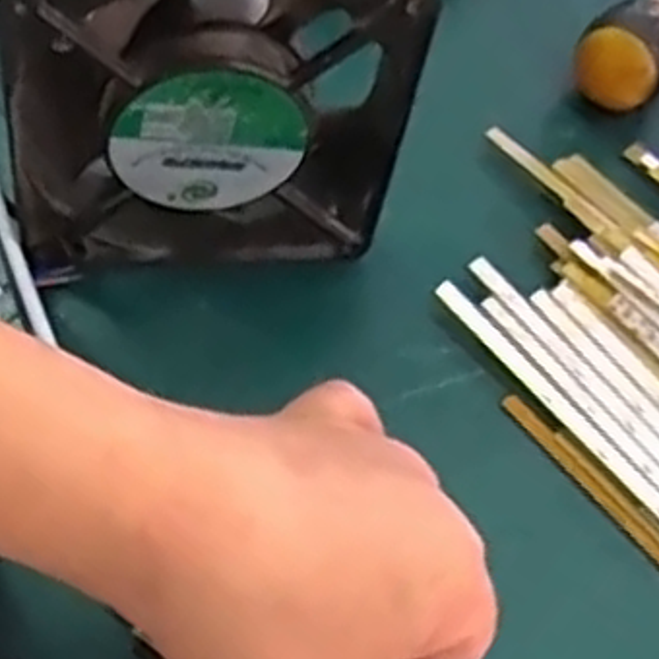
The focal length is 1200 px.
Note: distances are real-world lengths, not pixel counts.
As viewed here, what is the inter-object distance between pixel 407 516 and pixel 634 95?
248 millimetres

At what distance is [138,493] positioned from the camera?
0.234m

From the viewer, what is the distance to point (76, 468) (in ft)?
0.748

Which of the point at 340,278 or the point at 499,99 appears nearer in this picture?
the point at 340,278

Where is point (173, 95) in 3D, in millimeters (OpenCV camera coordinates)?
(-45, -66, 345)

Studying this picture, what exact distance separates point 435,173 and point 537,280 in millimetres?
61

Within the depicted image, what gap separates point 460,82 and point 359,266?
0.109m

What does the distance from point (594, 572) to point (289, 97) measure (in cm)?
16.8

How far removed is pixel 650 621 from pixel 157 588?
18.1cm

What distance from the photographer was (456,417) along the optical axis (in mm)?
394

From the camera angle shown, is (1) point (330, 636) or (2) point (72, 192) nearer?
(1) point (330, 636)

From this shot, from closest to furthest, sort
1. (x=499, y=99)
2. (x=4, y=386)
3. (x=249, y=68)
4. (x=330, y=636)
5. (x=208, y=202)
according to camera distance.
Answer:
1. (x=4, y=386)
2. (x=330, y=636)
3. (x=249, y=68)
4. (x=208, y=202)
5. (x=499, y=99)

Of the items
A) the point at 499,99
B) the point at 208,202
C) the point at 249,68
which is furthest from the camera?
the point at 499,99

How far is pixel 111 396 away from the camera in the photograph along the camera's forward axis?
0.804 feet

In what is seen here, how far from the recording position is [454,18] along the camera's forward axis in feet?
1.685

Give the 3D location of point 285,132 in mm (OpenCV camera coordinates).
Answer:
(-13, -58, 365)

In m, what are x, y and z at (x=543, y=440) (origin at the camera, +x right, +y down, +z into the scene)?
(0.068, 0.036, 0.391)

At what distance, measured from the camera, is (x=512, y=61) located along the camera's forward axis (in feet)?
1.649

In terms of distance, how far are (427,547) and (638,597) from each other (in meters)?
0.121

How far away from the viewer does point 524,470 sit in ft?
1.264

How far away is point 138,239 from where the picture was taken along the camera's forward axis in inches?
15.93

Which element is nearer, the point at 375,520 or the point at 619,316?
the point at 375,520

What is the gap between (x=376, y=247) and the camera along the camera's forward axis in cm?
42.6
